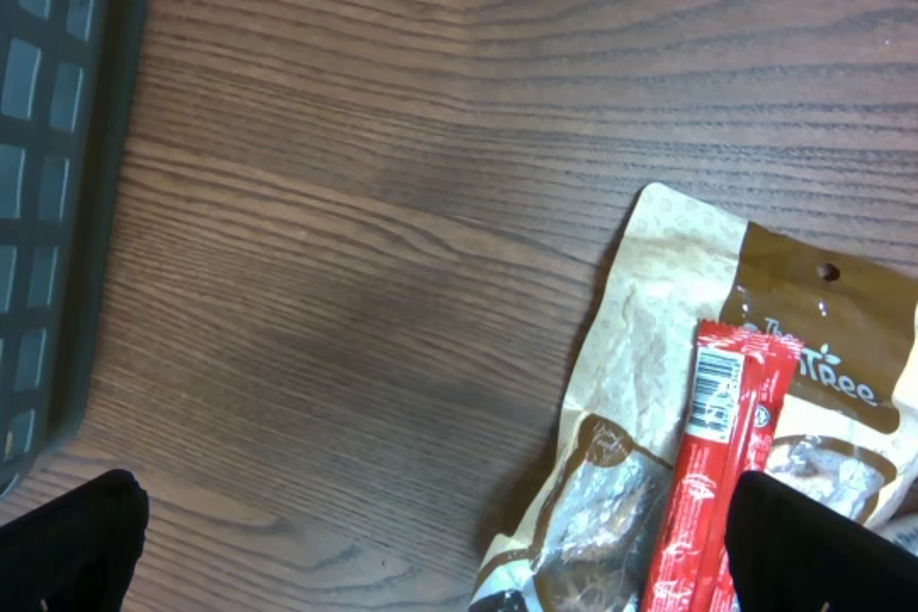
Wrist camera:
Prompt: the move, not forward, that aims the claw at the dark grid basket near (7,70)? [cm]
Response: left 14.2 centimetres, then up 6.3 centimetres

Prompt: How far ahead along the tool axis is the dark grid basket from the TCP? [cm]
Response: around 13.1 centimetres

Prompt: The red stick pack near (743,368) — left of the gripper or not? (Y/N)
Response: N

Prompt: What's the along-axis gap between the gripper tips and the red stick pack near (743,368)? [cm]
Response: around 9.9 centimetres

